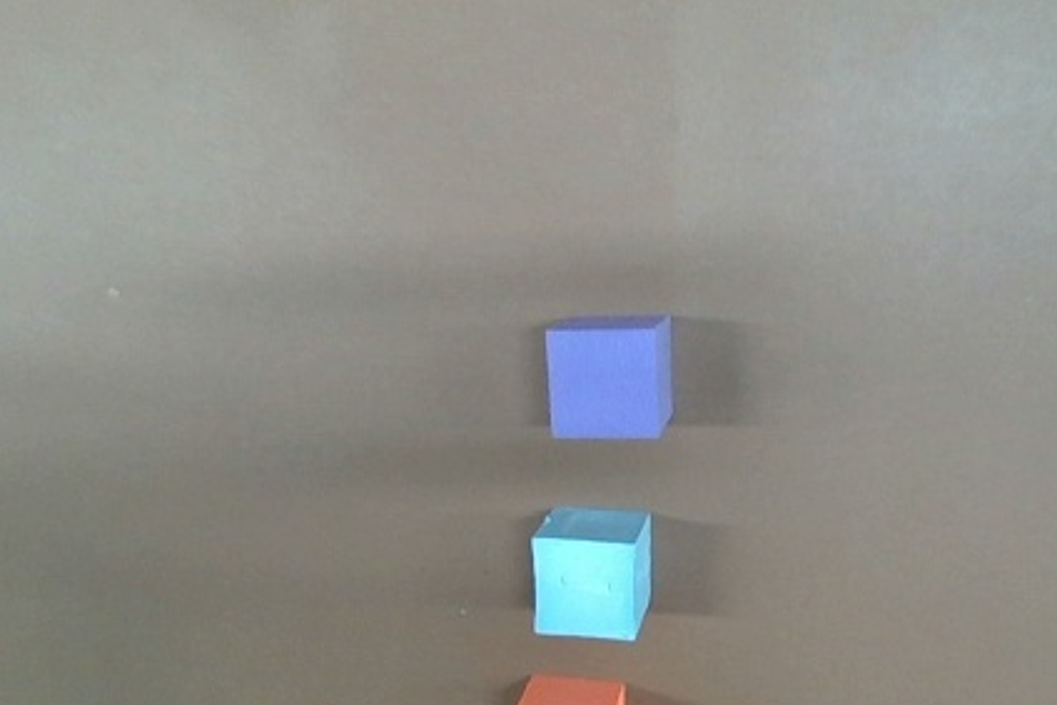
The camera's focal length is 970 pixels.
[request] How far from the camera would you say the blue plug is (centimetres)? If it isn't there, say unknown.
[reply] unknown
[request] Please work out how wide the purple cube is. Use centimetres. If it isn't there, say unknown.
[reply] 6.8
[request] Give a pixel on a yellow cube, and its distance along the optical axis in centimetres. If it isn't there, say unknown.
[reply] unknown
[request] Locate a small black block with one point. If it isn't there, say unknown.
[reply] unknown
